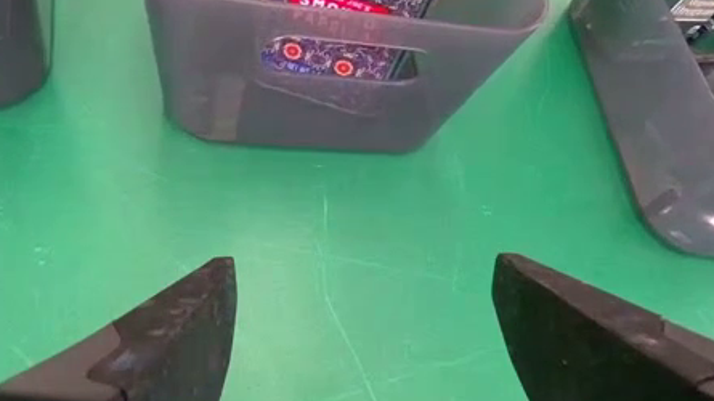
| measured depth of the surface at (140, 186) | 210 mm. |
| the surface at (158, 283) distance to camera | 193 mm. |
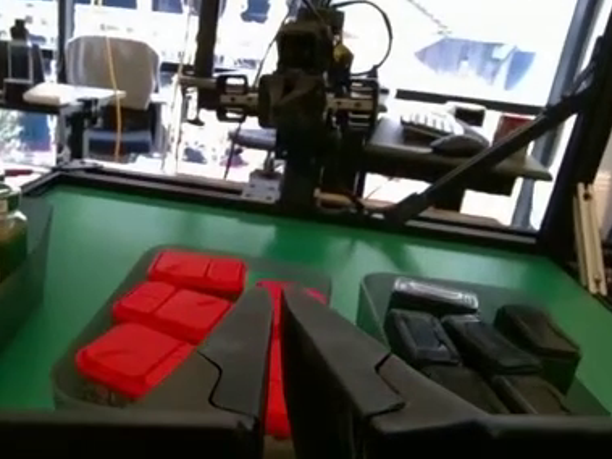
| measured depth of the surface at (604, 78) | 702 mm. |
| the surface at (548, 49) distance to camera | 2899 mm. |
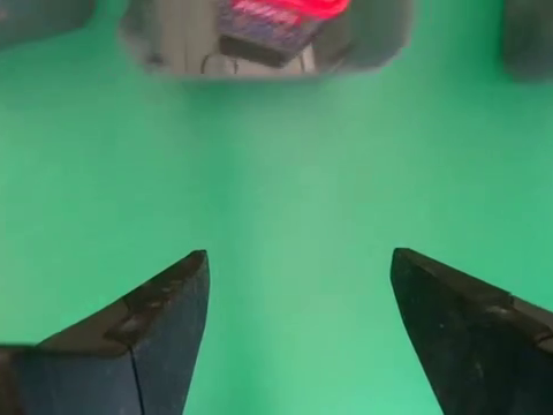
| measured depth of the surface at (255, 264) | 290 mm. |
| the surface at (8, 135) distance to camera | 249 mm. |
